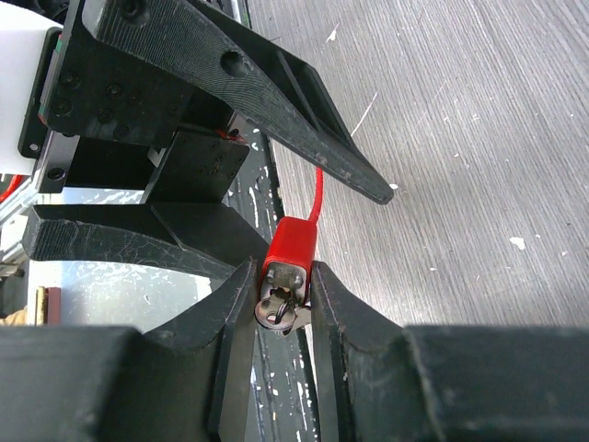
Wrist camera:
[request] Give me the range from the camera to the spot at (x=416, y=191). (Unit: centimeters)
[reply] 30.7 cm or so.
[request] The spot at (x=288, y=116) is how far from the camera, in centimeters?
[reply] Estimated at 12.9 cm.
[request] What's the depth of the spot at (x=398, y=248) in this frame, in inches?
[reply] It's 12.1 in away.
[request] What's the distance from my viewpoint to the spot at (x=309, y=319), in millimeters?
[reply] That's 140 mm.
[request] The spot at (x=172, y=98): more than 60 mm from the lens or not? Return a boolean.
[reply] true
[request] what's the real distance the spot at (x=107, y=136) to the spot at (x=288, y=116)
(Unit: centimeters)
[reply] approx 6.8 cm
